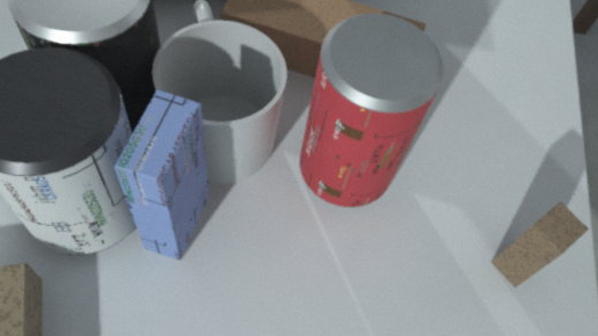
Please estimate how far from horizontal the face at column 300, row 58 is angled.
~90 degrees

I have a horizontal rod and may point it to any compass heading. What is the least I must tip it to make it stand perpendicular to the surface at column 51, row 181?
~0 degrees

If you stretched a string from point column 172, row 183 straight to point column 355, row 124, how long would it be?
~0.10 m

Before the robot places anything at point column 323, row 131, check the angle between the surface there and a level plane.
~90 degrees

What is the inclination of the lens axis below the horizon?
~61 degrees

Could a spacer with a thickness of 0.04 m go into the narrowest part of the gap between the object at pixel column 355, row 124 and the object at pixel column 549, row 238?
yep

